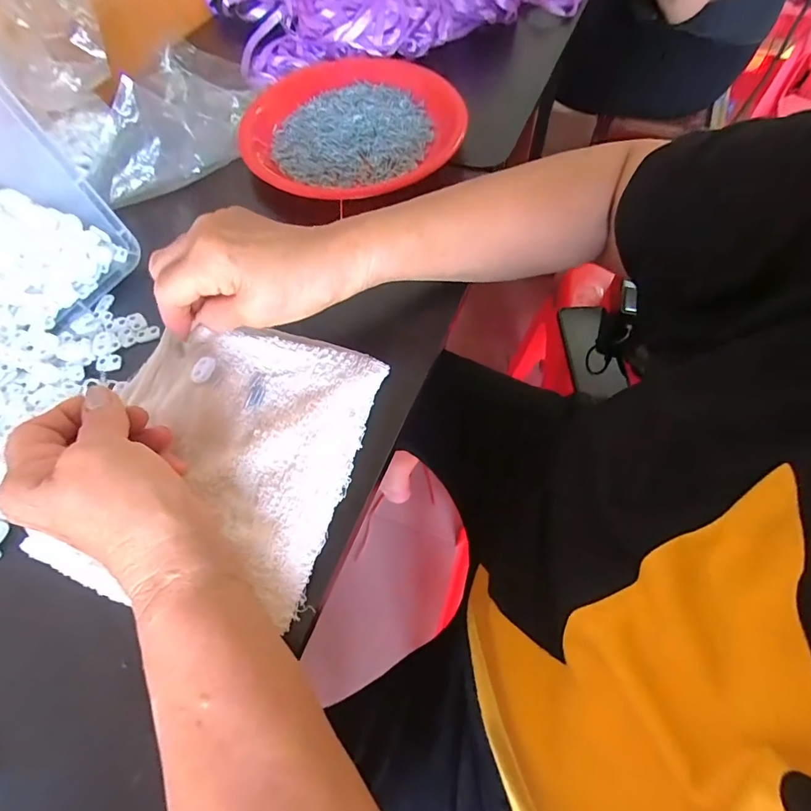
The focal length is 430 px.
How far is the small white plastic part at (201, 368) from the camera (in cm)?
31.5
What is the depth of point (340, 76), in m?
0.439
